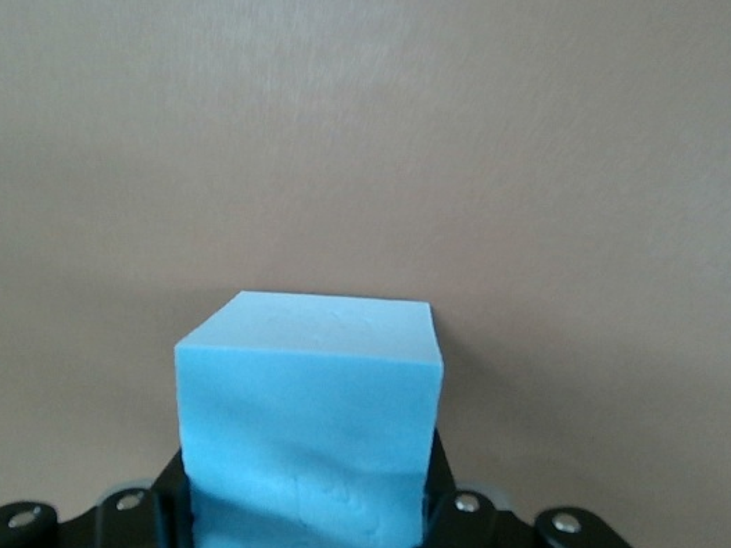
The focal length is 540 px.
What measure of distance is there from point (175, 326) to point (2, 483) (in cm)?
8.7

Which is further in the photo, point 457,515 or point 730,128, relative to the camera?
point 730,128

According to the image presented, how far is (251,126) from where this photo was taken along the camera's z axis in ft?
0.55

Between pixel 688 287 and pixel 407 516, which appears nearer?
pixel 407 516

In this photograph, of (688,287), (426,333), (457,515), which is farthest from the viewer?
(688,287)

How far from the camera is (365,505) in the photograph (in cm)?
12.8

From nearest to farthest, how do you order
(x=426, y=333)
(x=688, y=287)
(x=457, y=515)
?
1. (x=457, y=515)
2. (x=426, y=333)
3. (x=688, y=287)

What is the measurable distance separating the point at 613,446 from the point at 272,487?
113mm

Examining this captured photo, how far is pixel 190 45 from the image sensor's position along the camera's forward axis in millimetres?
164

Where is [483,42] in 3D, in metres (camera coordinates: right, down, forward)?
(0.036, -0.070, 0.160)

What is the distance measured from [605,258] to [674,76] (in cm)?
5.7

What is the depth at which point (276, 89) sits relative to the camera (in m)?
0.17

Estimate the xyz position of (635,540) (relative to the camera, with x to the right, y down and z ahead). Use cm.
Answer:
(8.9, 8.7, 17.9)

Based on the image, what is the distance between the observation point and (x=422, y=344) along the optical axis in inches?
5.16

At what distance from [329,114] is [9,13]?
10.8 cm

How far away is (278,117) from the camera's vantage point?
0.17 m

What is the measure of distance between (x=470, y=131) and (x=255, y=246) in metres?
0.08

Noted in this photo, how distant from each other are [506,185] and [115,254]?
0.419 feet

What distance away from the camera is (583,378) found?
172 mm

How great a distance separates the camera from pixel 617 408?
0.17m

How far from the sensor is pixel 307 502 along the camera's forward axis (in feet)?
0.42

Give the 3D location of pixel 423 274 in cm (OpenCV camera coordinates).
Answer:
(1.8, 0.0, 17.0)

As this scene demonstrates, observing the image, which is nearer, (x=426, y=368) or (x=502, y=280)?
(x=426, y=368)
